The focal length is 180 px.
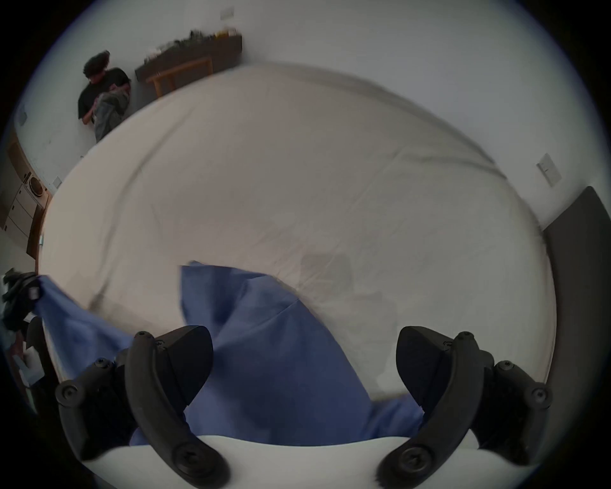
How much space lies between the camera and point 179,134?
11.90 inches

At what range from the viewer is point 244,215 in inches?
8.53

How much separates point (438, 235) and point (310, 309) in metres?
0.225

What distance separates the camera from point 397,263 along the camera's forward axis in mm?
206

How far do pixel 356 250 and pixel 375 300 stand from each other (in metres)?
0.062

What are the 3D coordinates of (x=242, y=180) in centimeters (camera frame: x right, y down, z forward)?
(-9.2, -9.4, 24.3)

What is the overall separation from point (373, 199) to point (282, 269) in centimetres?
16.6

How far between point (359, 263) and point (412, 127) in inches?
20.04

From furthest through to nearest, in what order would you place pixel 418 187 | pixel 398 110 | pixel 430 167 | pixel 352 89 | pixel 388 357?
pixel 352 89, pixel 398 110, pixel 430 167, pixel 418 187, pixel 388 357

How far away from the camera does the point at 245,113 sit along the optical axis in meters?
0.347

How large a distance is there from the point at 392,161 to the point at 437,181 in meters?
0.112

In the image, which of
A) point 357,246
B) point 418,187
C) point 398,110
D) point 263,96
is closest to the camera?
point 357,246

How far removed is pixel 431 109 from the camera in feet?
1.811

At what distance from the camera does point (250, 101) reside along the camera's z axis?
38.6 cm

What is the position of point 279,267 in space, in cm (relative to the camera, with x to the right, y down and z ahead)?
(-2.8, 2.5, 19.1)

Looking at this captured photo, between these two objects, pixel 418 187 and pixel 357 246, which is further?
pixel 418 187

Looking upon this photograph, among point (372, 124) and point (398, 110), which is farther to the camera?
point (398, 110)

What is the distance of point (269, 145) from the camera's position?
0.941 ft

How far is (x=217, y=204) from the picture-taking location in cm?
22.1

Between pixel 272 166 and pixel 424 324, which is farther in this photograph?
pixel 272 166

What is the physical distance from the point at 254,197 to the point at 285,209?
0.156ft

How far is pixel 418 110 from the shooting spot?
1.724 ft

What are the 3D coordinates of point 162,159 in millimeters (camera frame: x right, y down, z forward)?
(-289, -171, 261)
